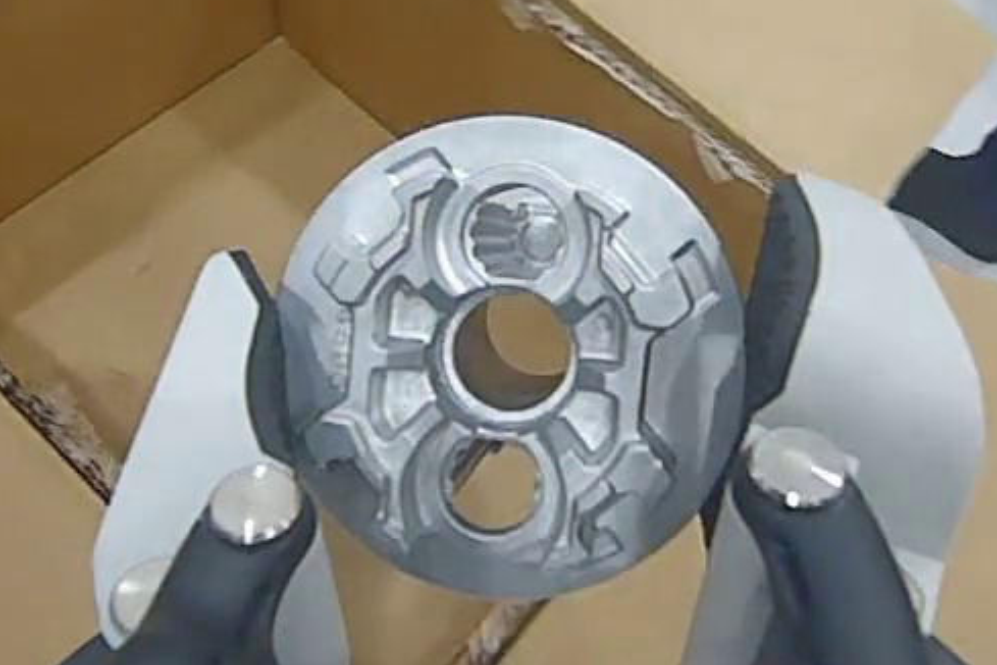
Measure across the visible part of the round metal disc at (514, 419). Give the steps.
Real size ≈ 5.8 cm
Opposite edges: (500, 118), (523, 600)
Apparent size = √((523 - 500)² + (600 - 118)²) = 483 px
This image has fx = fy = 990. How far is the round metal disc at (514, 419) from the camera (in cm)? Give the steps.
Depth = focal length × real size / apparent size = 990 × 5.8 / 483 = 11.9 cm
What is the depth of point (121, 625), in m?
0.081
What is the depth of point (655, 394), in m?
0.118
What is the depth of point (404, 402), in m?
0.118
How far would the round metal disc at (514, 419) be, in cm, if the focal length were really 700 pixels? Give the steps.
Depth = focal length × real size / apparent size = 700 × 5.8 / 483 = 8.4 cm
